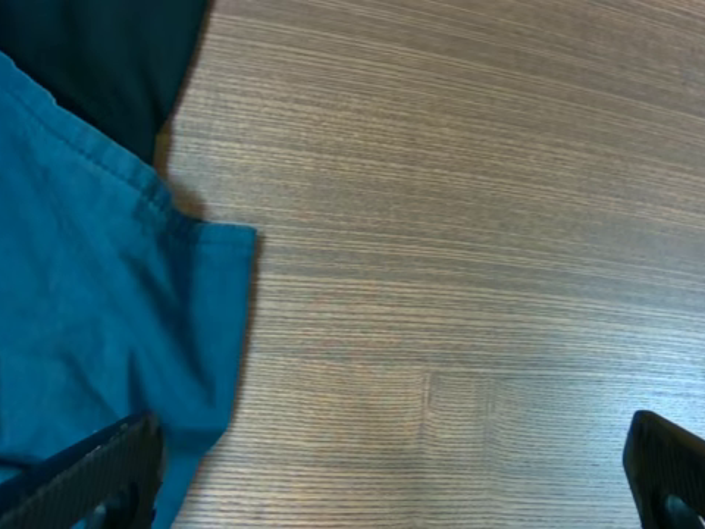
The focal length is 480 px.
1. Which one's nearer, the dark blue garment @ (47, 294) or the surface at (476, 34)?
dark blue garment @ (47, 294)
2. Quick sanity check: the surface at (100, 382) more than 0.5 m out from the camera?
nope
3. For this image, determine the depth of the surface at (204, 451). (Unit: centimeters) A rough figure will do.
22
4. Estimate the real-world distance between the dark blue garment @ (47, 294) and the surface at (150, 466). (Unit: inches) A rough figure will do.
6
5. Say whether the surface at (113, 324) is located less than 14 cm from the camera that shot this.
nope
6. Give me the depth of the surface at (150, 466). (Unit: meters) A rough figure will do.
0.09
